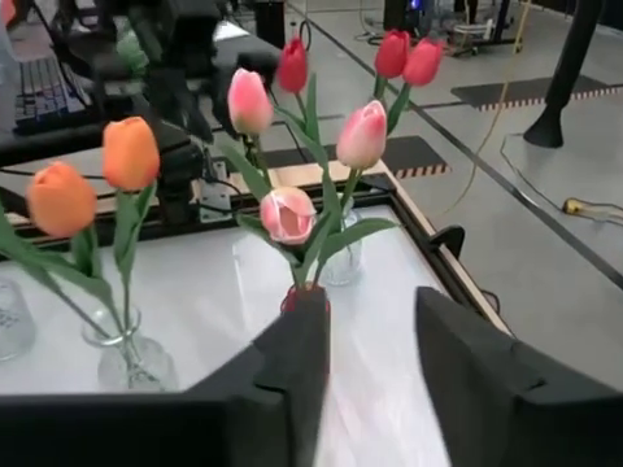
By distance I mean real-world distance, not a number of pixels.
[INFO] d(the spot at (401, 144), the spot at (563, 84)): 112.2 centimetres
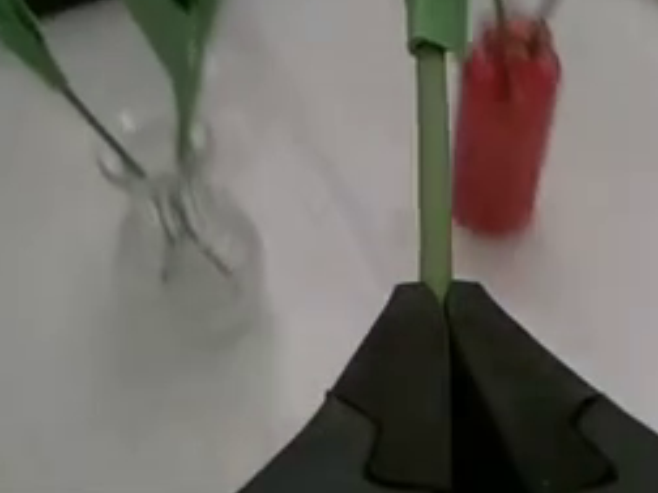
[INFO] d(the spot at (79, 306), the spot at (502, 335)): 43.6 centimetres
